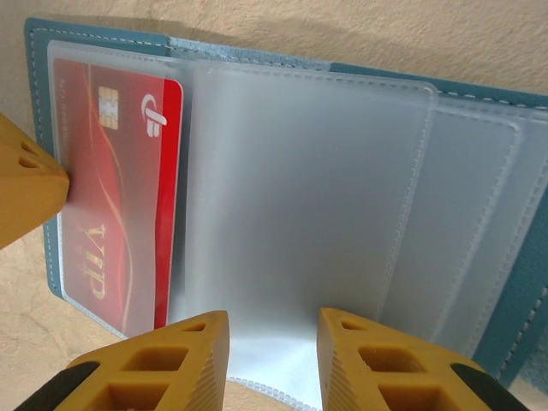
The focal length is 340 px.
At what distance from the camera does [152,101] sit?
88 mm

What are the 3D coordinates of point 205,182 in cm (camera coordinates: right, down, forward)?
(-1.8, -0.6, 9.1)

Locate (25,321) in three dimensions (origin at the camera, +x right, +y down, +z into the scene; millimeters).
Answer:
(-121, 58, 163)

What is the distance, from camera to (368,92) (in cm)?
7.3

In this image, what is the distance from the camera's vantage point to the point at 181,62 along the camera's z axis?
0.286 ft

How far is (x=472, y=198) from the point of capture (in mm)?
74

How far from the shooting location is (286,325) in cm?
9.7

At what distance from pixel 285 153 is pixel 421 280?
0.045m

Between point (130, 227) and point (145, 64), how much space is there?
4.8cm

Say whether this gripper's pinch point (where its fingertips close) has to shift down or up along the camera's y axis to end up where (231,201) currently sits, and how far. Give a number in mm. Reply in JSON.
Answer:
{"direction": "up", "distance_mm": 34}

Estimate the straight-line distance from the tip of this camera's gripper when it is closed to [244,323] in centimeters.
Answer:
1.1

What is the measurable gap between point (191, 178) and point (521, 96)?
3.06 inches

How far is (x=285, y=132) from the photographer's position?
80mm

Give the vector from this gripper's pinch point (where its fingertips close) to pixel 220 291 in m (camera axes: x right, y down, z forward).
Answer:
(-0.016, -0.008, 0.006)

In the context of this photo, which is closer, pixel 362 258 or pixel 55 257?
pixel 362 258

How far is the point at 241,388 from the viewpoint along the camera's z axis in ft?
0.397

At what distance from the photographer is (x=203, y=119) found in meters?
0.086

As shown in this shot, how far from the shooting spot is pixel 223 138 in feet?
0.281

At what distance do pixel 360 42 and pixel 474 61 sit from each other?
2.4 centimetres

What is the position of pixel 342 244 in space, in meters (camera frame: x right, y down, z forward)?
(0.018, 0.010, 0.084)

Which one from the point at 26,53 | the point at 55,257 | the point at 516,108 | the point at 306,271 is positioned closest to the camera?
the point at 516,108

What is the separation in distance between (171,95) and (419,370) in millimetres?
83

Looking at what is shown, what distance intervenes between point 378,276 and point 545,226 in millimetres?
37

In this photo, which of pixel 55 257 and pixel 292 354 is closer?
pixel 292 354

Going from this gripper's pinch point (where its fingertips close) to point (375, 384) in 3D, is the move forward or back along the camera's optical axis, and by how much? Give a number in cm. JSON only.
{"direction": "back", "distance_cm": 3.6}

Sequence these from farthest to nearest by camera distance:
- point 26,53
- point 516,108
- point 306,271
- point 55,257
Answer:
point 55,257
point 26,53
point 306,271
point 516,108
